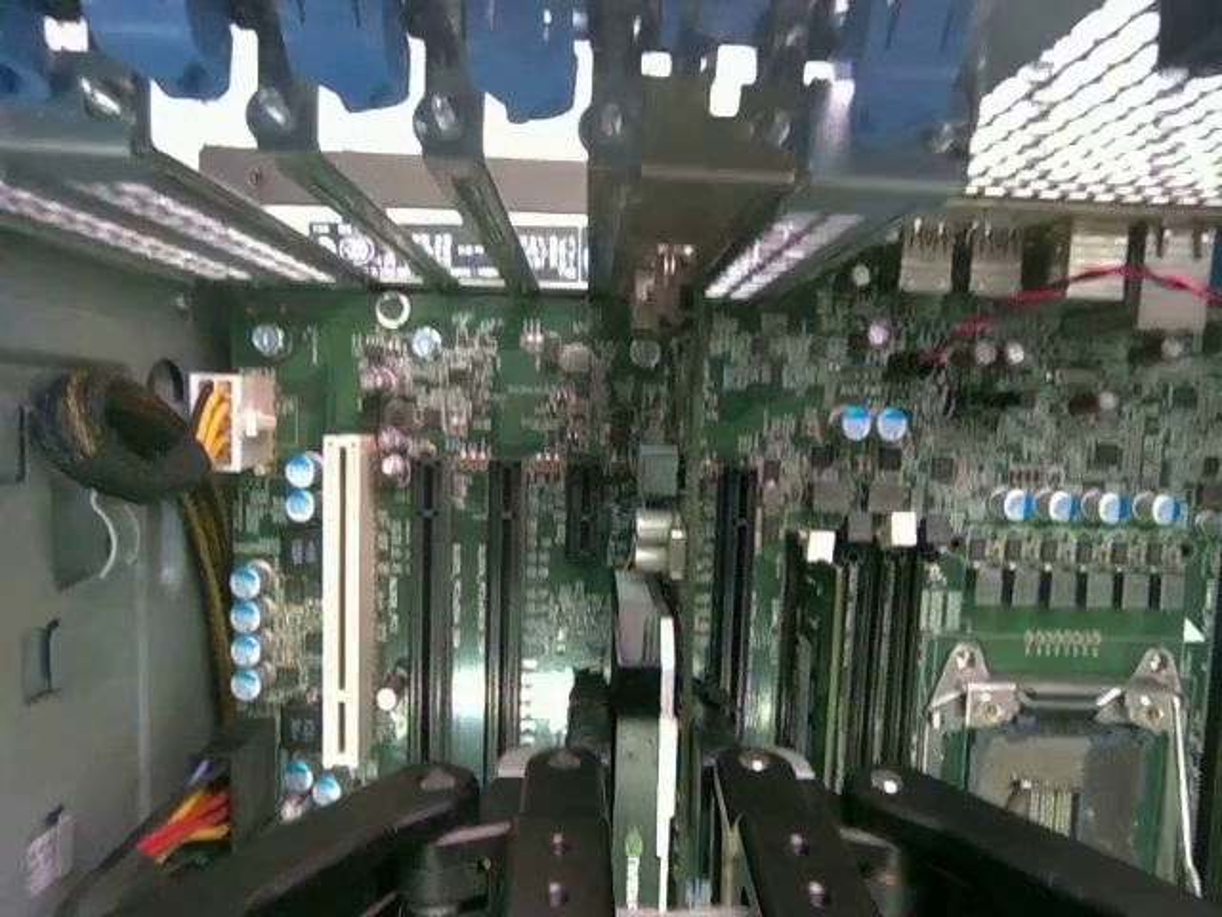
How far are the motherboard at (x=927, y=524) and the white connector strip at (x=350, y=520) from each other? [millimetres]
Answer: 150 mm
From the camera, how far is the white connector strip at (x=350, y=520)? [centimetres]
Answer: 19.2 cm
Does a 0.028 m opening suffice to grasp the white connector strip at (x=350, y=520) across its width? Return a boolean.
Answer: True
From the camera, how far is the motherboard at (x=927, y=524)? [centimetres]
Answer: 19.8 cm
